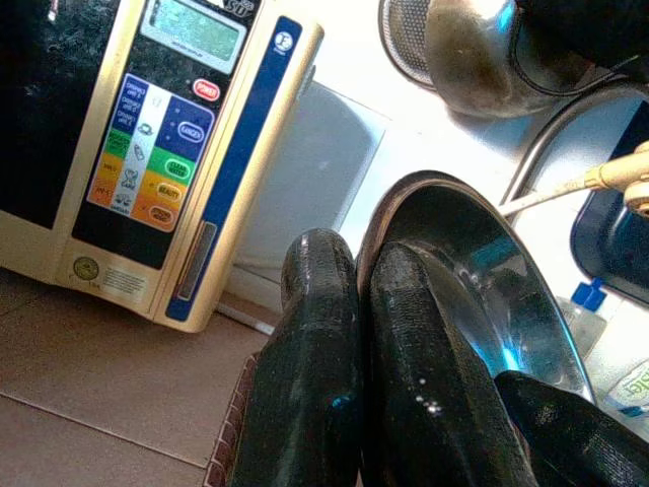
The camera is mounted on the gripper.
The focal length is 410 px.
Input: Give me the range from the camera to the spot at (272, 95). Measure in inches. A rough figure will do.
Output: 12in.
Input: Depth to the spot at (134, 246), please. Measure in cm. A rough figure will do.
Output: 32cm.
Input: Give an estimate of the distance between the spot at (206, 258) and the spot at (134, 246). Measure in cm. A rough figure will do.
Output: 5cm.
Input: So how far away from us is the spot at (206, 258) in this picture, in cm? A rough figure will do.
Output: 33cm.
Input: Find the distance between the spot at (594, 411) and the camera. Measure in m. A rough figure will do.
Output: 0.12m.
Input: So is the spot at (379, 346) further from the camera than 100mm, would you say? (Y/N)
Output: N.
